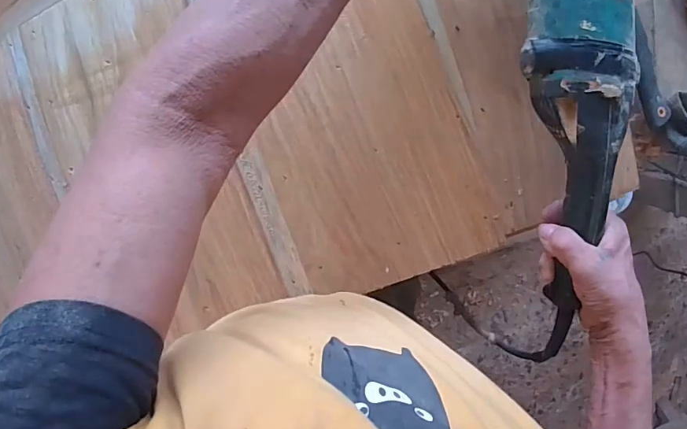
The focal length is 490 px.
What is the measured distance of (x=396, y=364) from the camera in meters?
0.30

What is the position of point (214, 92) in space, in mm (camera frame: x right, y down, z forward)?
(-69, -66, 248)

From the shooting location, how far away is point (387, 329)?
0.35 meters

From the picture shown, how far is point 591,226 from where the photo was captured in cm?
37.7

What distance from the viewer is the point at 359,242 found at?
19.29 inches

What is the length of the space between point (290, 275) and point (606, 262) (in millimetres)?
306

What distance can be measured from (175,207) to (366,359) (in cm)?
15.3

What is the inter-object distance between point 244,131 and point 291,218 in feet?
0.68

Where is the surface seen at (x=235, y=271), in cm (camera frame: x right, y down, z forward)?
(-11.1, 5.7, 48.7)

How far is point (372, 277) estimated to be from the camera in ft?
1.64

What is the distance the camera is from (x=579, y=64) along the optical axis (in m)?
0.35

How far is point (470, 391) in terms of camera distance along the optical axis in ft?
0.93

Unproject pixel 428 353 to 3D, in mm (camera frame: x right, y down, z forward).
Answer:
(59, 97, 326)

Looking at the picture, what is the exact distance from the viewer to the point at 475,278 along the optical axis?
4.654ft

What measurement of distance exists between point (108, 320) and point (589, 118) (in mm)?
365

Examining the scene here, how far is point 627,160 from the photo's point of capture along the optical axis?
49.0cm

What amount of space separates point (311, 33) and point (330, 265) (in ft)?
0.88
